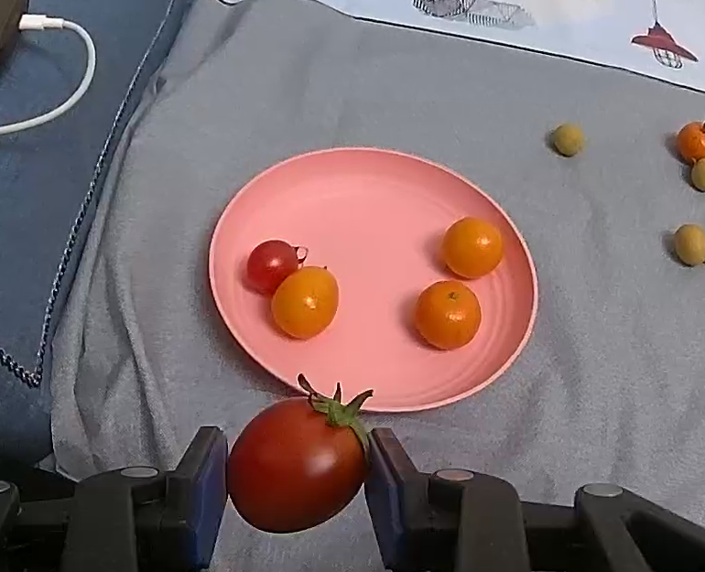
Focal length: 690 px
(1) Could you estimate how far the spot at pixel 361,188 is from the camera? [cm] Leave out the unit.
Solution: 46.0
(2) please estimate depth for the cherry tomato at 270,263
[cm] Leave out the unit.
Solution: 38.9
(3) distance the grey sheet at 637,382 and the red tomato at 295,476
[cm] Leave out the unit.
Solution: 32.8
(4) How much distance separates the camera from the red tomato at 295,476? [cm] Leave out the unit.
Solution: 13.3
(5) Between the spot at pixel 393,128 and the spot at pixel 184,486, what's the distance? [cm] Leave out the unit.
Solution: 44.7
(6) Camera distance of the grey sheet at 637,382? [cm] Leave out the unit.
Solution: 39.9
(7) Identify the one closer to the camera: the spot at pixel 512,365 or the spot at pixel 679,84.
Solution: spot at pixel 512,365
